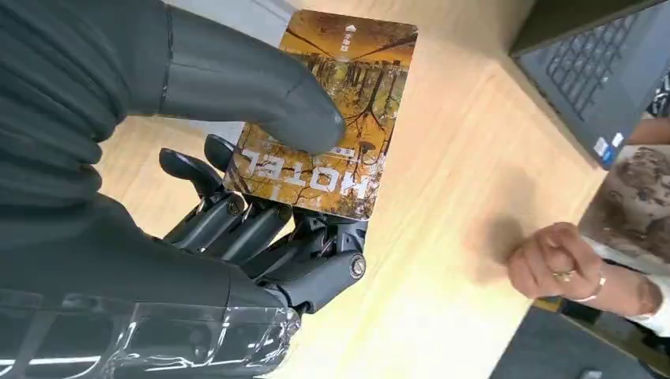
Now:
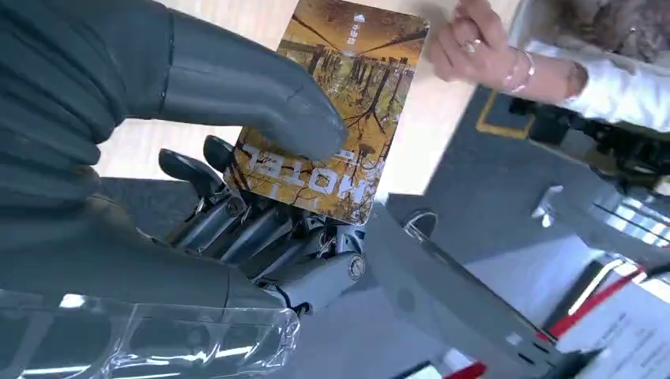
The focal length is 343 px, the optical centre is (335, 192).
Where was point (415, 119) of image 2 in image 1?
[474, 321]
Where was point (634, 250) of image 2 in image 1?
out of view
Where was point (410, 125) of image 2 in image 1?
[468, 327]
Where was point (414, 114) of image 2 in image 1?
[473, 317]
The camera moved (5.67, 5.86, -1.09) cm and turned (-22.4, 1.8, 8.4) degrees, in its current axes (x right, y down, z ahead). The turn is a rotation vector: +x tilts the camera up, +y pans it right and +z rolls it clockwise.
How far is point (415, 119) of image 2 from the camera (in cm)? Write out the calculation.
Same point in image 1: (474, 321)
Lens distortion: small
Without the rotation = (474, 321) rotated by (22.4, -1.8, -8.4) degrees = (461, 162)
Shift in x = 461 - 415 = 46 px
Pixels from centre = 461 - 335 = 126 px
Depth = (focal length · move right - pixels from centre · move ahead) / shift = (343 · 5.67 - 126 · (-1.09)) / 46 = (1944.81 - (-137.34)) / 46 = 2082.15 / 46 = 45.3 cm
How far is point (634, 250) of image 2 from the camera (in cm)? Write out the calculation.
Same point in image 1: out of view, so can't triangulate
Depth ≈ 264.0 cm
